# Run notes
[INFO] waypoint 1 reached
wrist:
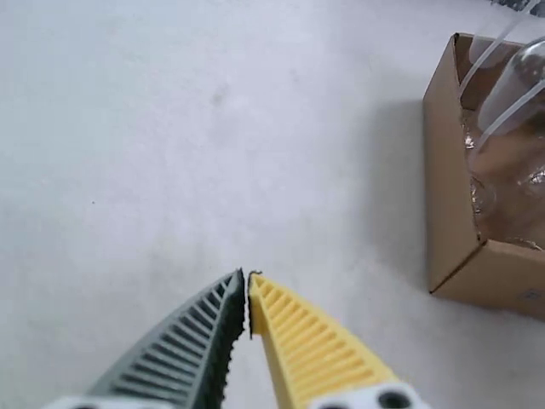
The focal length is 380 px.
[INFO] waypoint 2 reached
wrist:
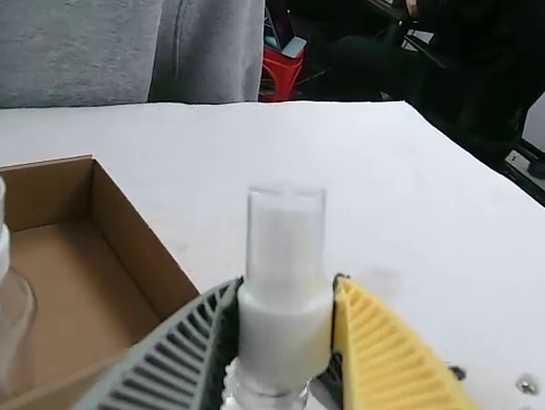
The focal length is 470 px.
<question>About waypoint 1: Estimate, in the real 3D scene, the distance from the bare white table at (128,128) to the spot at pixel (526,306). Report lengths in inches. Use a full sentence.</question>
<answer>The actual distance between the bare white table at (128,128) and the spot at pixel (526,306) is close to 9.5 inches.</answer>
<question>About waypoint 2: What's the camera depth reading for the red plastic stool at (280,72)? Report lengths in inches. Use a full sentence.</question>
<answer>The camera's distance to the red plastic stool at (280,72) comes out to 76.1 inches.</answer>
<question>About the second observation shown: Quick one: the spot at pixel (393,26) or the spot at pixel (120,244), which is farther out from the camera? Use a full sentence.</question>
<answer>Between the spot at pixel (120,244) and the spot at pixel (393,26), the more distant from the lens is the spot at pixel (393,26).</answer>
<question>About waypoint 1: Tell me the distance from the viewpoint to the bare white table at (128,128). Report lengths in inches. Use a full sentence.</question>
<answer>The camera is separated from the bare white table at (128,128) by 9.5 inches.</answer>
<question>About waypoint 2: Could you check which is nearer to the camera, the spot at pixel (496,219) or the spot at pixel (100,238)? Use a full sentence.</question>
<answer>When the spot at pixel (496,219) and the spot at pixel (100,238) are compared by distance to the camera, the closer is the spot at pixel (100,238).</answer>
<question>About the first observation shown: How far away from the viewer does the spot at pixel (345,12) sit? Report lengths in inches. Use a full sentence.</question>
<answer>Looking through the camera, the spot at pixel (345,12) is about 13.3 inches away.</answer>
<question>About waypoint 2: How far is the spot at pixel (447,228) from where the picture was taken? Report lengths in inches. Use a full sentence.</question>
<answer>The range from the camera to the spot at pixel (447,228) is 19.8 inches.</answer>
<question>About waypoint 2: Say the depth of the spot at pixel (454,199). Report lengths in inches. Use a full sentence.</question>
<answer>Looking through the camera, the spot at pixel (454,199) is about 22.2 inches away.</answer>
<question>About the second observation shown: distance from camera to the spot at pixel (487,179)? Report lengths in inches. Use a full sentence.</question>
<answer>The z-distance from the camera to the spot at pixel (487,179) is 25.2 inches.</answer>
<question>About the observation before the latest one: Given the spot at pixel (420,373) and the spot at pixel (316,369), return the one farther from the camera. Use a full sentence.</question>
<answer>Given the spot at pixel (420,373) and the spot at pixel (316,369), the farther one from the lens is the spot at pixel (420,373).</answer>
